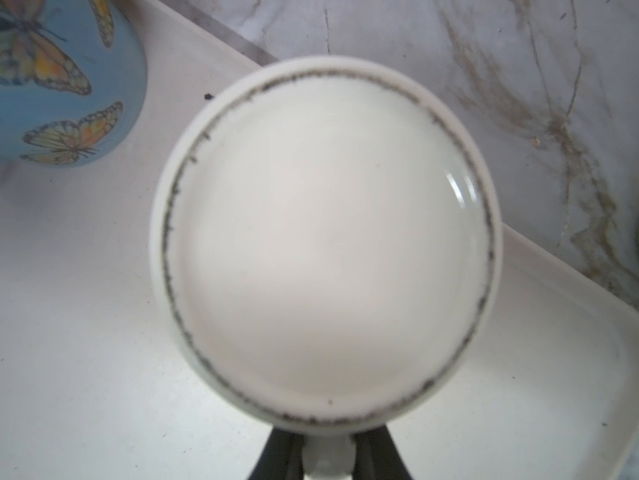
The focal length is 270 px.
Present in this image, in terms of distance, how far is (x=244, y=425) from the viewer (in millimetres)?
139

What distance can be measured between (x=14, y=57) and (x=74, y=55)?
0.02 metres

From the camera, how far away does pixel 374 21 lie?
138 mm

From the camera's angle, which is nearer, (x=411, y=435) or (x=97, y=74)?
(x=97, y=74)

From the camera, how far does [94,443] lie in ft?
0.46

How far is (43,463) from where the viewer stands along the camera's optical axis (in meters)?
0.14

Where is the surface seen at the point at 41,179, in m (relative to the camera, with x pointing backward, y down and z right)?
(-0.138, -0.028, -0.138)

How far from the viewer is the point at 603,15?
137 millimetres

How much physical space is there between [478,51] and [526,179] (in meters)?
0.07

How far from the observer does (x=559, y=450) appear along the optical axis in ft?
0.45

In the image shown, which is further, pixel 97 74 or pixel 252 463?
pixel 252 463

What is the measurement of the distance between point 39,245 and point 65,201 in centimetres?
2.4

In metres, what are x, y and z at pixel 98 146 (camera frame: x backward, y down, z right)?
(-0.130, -0.041, -0.104)

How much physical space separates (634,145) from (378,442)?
0.20m

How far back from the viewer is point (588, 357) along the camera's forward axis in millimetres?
136

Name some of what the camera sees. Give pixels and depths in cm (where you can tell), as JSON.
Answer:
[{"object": "white mug", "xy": [326, 233]}, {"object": "cream mat", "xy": [56, 333], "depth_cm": 13.9}]

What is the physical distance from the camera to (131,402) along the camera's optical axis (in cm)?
13.9
